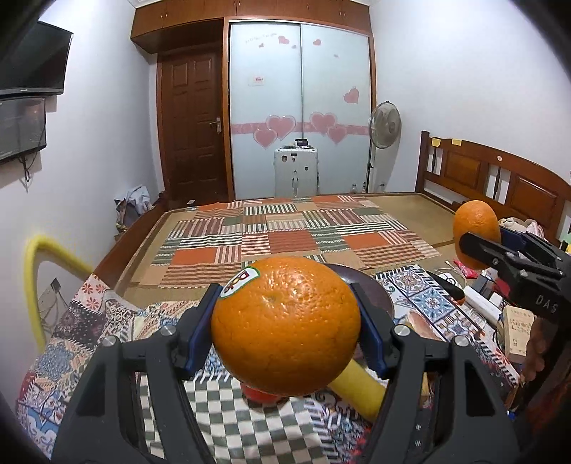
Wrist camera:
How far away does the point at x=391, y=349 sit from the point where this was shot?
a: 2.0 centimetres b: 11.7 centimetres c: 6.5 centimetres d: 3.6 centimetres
c: 6.5 centimetres
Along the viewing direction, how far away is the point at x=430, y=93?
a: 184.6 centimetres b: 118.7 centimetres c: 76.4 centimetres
b: 118.7 centimetres
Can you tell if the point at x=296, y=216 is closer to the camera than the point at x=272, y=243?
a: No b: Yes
a: No
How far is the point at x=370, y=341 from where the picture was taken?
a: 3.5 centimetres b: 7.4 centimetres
b: 7.4 centimetres
